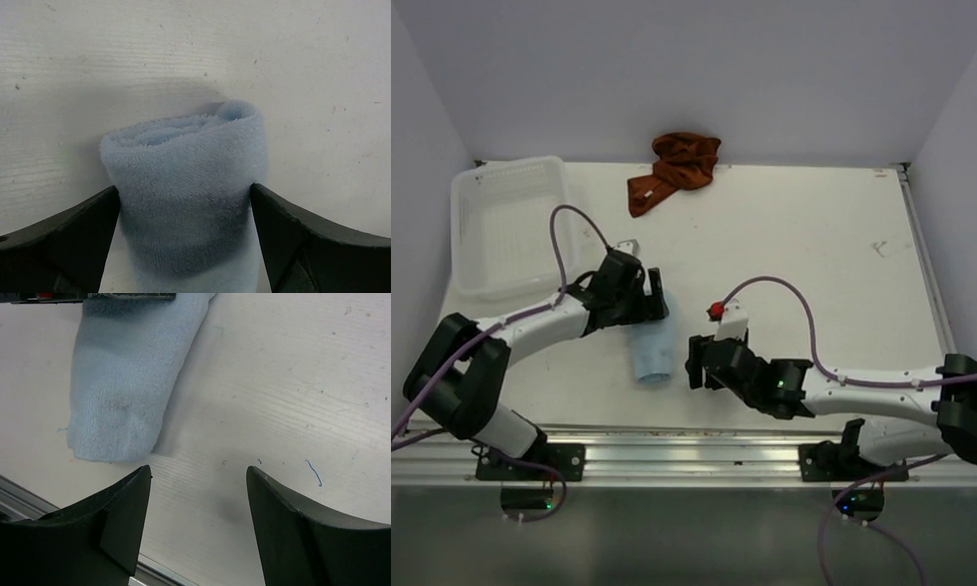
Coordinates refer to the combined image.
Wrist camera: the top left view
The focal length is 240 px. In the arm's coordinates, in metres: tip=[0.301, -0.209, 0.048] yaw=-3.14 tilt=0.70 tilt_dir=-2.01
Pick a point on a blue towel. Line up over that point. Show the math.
Blue towel: at (183, 152)
Spot straight below the gripper: (186, 187)
Gap right in the image ≈ -0.006 m
Gap up in the image ≈ 0.027 m
Image right, in the arm's axes = (cos(yaw), sin(yaw)) = (cos(-3.14), sin(-3.14)) = (-1.000, -0.002)
Image up, in the arm's axes = (-sin(yaw), cos(yaw)) = (0.002, -1.000)
Move = gap right × image right + gap up × image up = -0.006 × (-1.000, -0.002) + 0.027 × (0.002, -1.000) = (0.006, -0.027) m
Goal = tip + move = (0.301, -0.209) + (0.006, -0.027) = (0.307, -0.236) m
Length of the move = √(0.006² + (-0.027)²) = 0.028 m
Lined up before moving (within 0.02 m)? 0.028 ≥ 0.02, so no
